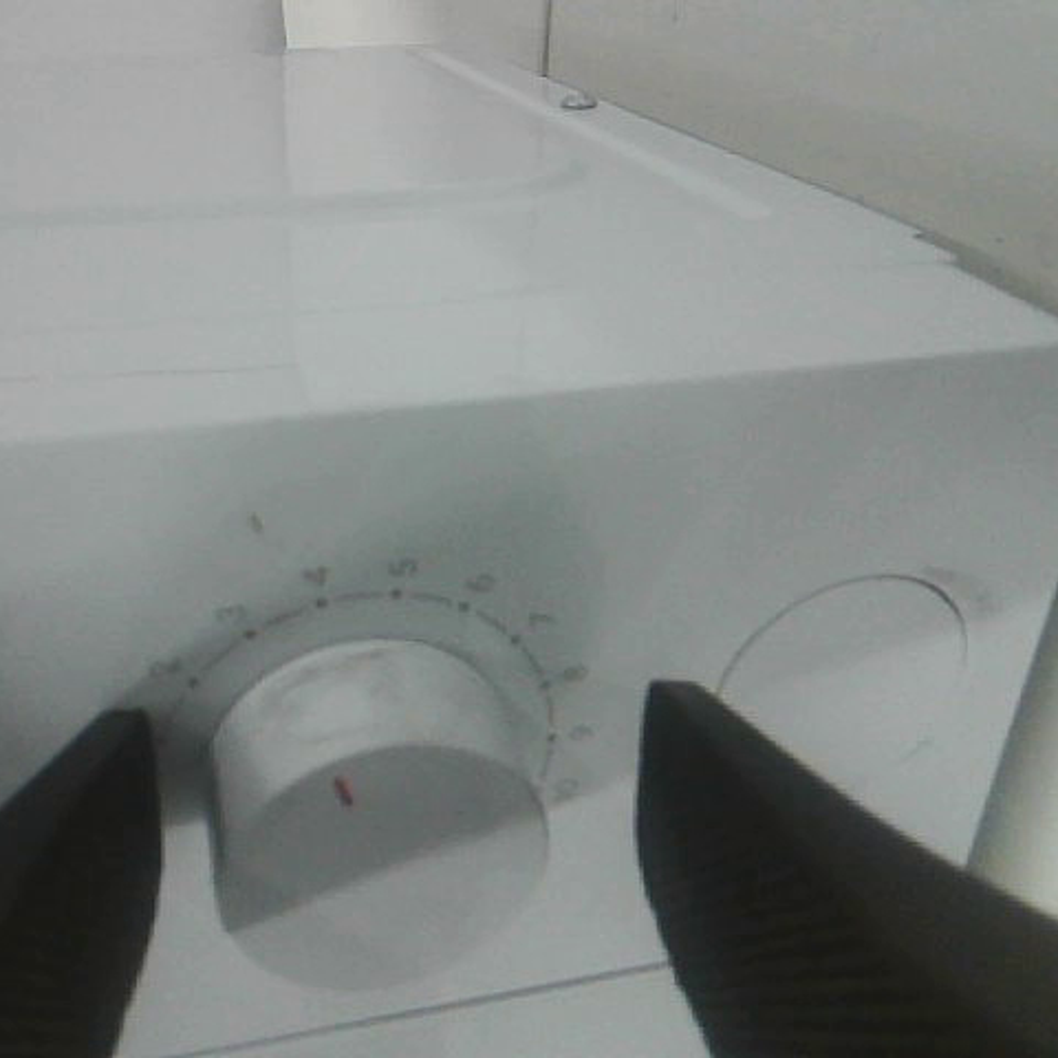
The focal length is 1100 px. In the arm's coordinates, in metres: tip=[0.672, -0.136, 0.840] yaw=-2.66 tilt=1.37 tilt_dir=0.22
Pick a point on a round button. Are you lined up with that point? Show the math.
Round button: at (869, 664)
Going straight down, the gripper lands at: (372, 775)
Error right in the image ≈ -0.005 m, ignoring height (the point only appears right of the landing spot because of the viewpoint)
Error up in the image ≈ 0.007 m
Image right, in the arm's axes = (cos(yaw), sin(yaw)) = (cos(-2.66), sin(-2.66)) = (-0.886, -0.463)
Image up, in the arm's axes = (-sin(yaw), cos(yaw)) = (0.463, -0.886)
Move = error right * image right + error up * image up = -0.005 * (-0.886, -0.463) + 0.007 * (0.463, -0.886) = (0.008, -0.004) m
Target = tip + move = (0.672, -0.136) + (0.008, -0.004) = (0.680, -0.140) m
Distance to move = sqrt(0.008^2 + (-0.004)^2) = 0.009 m
Lined up (within 0.02 m)? 0.009 < 0.02, so yes
